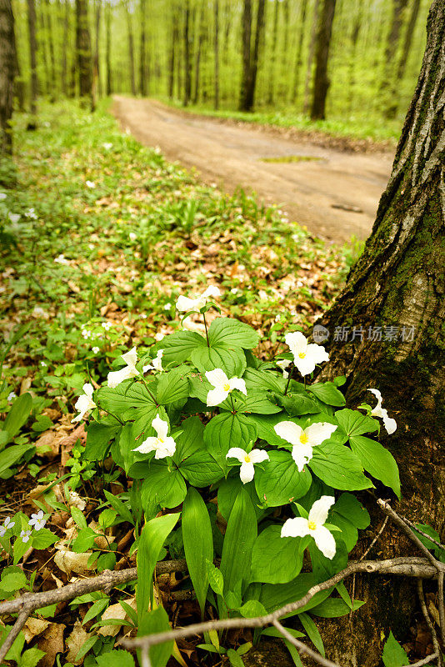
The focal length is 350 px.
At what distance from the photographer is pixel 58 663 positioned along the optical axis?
1289 millimetres

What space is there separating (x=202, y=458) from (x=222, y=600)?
0.51 metres

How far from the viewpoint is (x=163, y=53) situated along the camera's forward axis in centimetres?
3819

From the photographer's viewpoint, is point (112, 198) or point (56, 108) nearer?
point (112, 198)

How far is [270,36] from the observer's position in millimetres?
29234

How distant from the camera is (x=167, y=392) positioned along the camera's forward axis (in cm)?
153

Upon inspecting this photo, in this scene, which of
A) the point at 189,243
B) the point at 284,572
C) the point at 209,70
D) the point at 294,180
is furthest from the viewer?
the point at 209,70

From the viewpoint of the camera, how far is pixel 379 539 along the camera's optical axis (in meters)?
1.46

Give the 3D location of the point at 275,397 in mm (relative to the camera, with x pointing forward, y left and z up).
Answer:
(1538, -234, -282)

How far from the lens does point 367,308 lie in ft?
6.07

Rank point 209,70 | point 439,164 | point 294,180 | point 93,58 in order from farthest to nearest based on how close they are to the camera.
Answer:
point 209,70, point 93,58, point 294,180, point 439,164

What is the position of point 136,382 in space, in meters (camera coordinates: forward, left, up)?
(1.70, 0.42, -0.24)

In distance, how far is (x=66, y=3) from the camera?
21.3 meters

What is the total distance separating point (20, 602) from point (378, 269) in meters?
2.07

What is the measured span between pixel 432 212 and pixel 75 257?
3.79 m

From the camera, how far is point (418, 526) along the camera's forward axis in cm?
146

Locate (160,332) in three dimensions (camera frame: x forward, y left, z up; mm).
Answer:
(3059, 545, 11)

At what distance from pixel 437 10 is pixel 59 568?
3093 millimetres

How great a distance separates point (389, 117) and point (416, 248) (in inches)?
610

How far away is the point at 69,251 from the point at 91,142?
6.04 meters

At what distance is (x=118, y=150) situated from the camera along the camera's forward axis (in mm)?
8086

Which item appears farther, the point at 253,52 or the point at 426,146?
the point at 253,52
